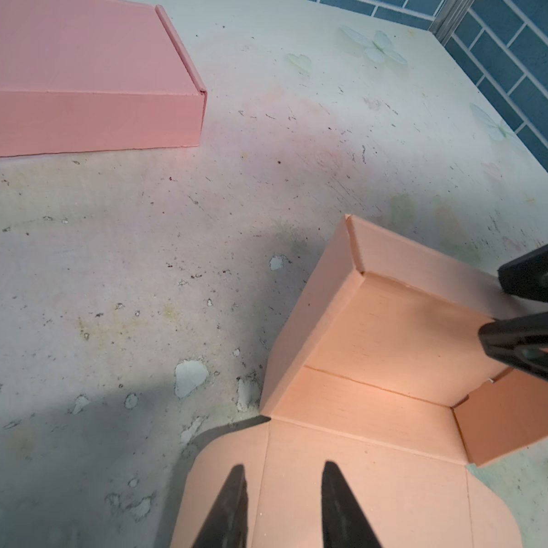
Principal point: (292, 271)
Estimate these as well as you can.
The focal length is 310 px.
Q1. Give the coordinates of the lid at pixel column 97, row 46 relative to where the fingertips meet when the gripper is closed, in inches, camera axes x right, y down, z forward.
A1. (-4.9, -8.3, 4.6)

